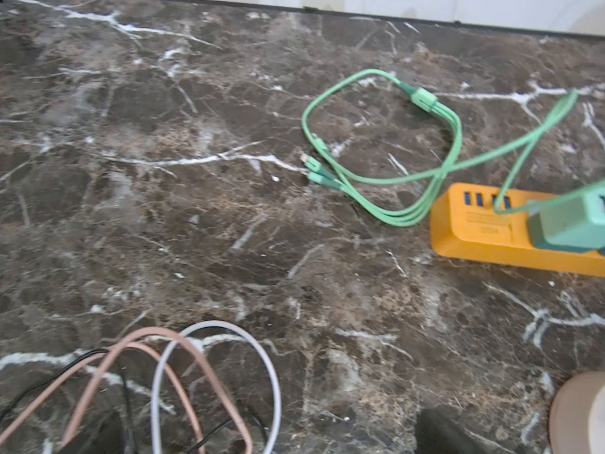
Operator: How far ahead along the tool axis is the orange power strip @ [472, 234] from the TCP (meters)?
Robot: 0.150 m
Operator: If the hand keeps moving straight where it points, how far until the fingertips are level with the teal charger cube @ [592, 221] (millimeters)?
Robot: 111 mm
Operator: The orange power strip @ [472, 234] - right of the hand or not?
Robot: Yes
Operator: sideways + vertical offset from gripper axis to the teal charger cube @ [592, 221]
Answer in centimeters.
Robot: Right: 20.6 cm / up: 2.6 cm
